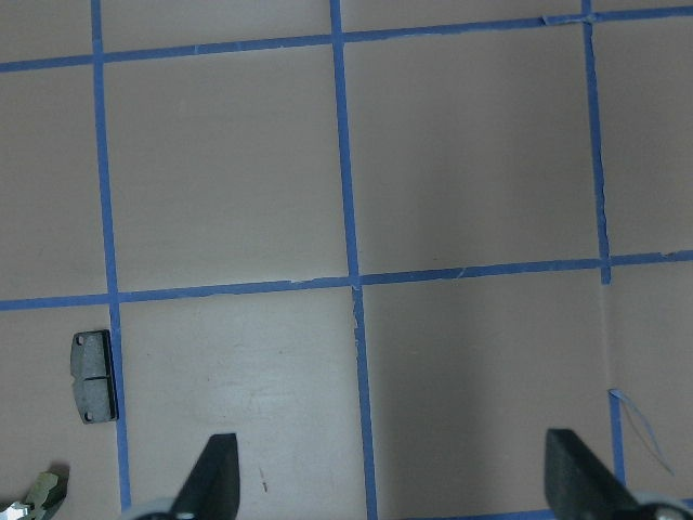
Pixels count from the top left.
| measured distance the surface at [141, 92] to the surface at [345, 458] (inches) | 16 |
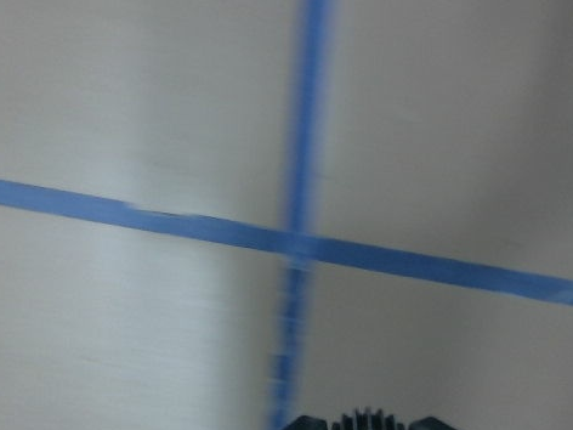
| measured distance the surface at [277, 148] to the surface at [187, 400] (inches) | 4 |
